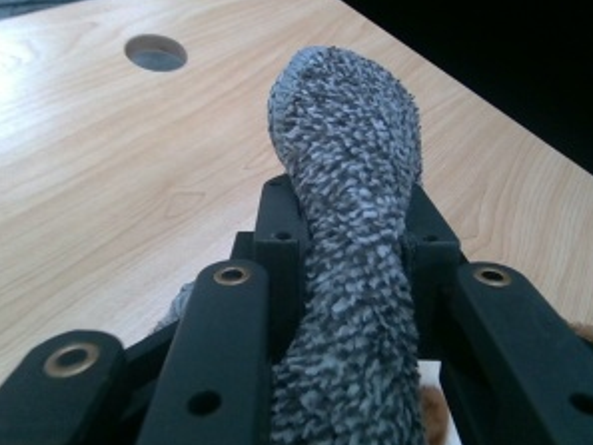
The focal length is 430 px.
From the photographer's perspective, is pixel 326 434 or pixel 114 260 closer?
pixel 326 434

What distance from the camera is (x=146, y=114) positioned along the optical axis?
0.320 m

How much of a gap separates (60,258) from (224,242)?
90 mm

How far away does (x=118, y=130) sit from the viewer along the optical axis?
304 millimetres

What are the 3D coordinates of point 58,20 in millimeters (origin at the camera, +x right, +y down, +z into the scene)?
(-192, -163, 353)

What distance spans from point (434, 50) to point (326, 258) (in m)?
0.510

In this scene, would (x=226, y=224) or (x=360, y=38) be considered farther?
(x=360, y=38)

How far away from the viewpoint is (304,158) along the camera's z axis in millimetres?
97

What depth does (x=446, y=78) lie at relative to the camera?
0.472 m

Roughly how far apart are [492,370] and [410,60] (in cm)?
47.1

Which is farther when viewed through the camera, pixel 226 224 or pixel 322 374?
pixel 226 224

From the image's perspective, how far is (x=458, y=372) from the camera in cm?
7.5

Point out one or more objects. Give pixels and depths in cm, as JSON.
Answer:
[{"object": "grey cloth", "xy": [348, 158], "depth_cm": 9.4}]

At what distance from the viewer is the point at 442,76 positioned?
0.474 meters

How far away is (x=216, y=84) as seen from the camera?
360 mm

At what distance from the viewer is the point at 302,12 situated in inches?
18.49

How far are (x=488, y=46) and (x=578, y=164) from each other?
0.555 feet

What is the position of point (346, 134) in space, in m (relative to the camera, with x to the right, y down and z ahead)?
(0.011, -0.020, 0.097)
